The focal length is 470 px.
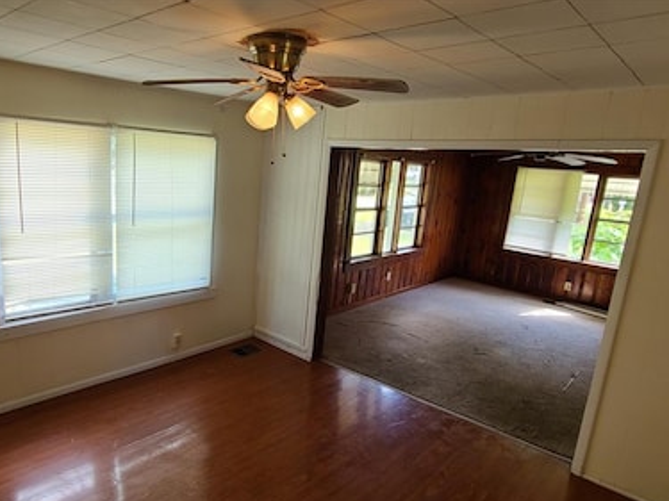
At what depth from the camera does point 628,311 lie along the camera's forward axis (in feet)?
9.68

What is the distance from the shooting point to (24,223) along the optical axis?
280 cm

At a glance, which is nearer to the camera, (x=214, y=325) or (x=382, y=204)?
(x=214, y=325)

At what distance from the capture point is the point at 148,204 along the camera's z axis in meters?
3.53

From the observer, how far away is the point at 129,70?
2714mm

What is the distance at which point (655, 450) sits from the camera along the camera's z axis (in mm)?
2945

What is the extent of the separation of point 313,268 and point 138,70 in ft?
7.36

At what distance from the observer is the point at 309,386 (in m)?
3.90

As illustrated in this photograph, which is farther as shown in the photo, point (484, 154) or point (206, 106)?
point (484, 154)

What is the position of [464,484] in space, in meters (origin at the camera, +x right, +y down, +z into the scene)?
(0.76, 1.40, 2.93)

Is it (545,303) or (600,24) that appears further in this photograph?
(545,303)

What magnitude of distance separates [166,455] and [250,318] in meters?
2.07

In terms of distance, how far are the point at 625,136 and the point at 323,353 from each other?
296 cm

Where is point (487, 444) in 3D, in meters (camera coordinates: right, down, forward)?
(1.02, 1.34, 3.39)

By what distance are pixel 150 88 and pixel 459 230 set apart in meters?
6.20

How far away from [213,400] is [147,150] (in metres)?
1.98

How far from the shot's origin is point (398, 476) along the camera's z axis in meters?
2.91

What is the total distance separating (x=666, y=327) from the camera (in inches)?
113

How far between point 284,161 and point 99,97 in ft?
5.74

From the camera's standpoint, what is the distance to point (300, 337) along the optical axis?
446 cm

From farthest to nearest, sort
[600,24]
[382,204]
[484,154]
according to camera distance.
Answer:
[484,154] > [382,204] > [600,24]

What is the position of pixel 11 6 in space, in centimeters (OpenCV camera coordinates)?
(-117, -89, 155)

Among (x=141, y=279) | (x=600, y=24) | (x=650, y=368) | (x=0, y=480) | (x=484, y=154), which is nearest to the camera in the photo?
(x=600, y=24)
